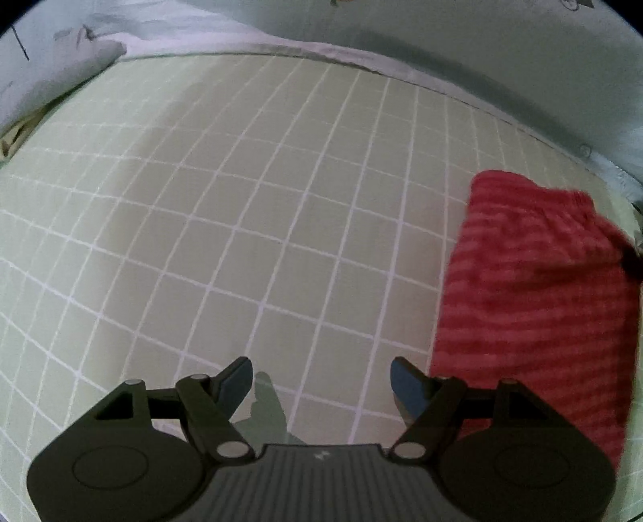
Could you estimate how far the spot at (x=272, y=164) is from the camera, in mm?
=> 224 millimetres
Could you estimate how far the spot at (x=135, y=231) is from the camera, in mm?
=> 196 millimetres
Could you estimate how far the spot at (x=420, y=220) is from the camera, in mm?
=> 220 millimetres
